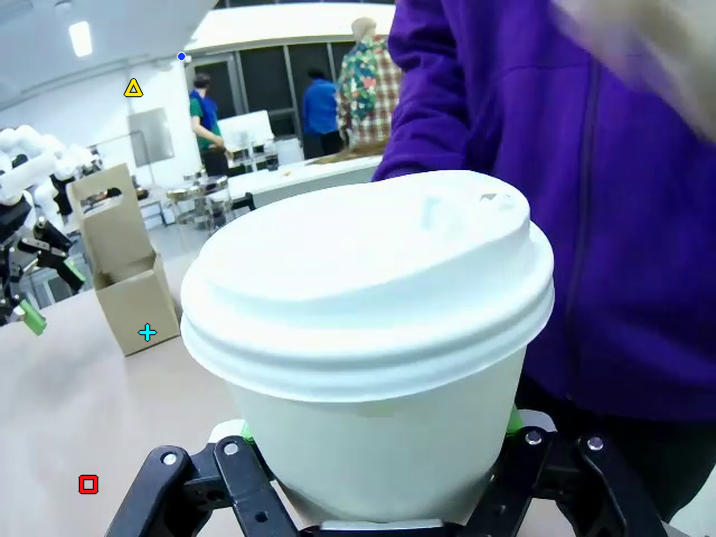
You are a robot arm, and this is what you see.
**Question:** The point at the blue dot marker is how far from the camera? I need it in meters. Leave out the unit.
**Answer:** 5.13

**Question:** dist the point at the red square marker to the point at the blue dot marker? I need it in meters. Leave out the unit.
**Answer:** 6.46

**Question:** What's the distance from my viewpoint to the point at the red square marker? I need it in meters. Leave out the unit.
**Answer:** 0.25

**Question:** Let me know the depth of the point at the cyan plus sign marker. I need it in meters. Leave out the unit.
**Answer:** 0.46

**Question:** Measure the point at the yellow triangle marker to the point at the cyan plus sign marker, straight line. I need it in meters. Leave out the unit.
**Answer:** 6.13

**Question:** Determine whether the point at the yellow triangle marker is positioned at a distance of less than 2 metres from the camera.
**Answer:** No

